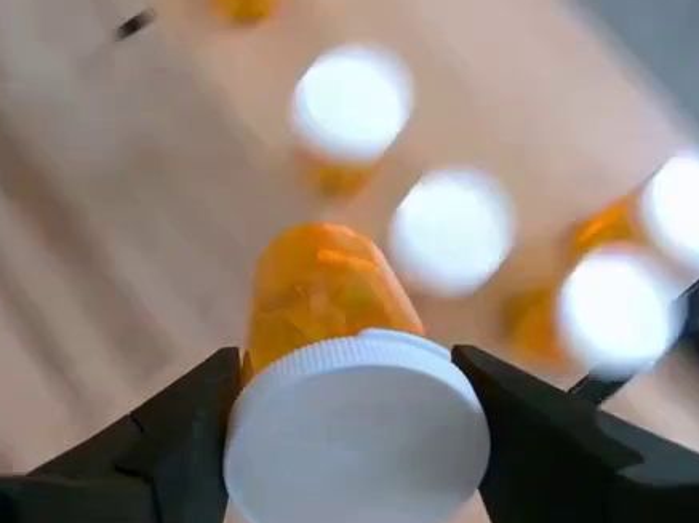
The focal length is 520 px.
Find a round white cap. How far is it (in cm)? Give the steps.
Pixel: (451, 224)
Opposite edges: (401, 206), (504, 258)
Apparent size = sqrt((504 - 401)^2 + (258 - 206)^2) = 115 px
Physical size ≈ 4.3 cm
Depth = focal length * physical size / apparent size = 520 * 4.3 / 115 = 19.4 cm
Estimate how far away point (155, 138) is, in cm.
42.1
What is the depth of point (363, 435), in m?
0.083
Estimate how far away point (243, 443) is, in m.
0.082
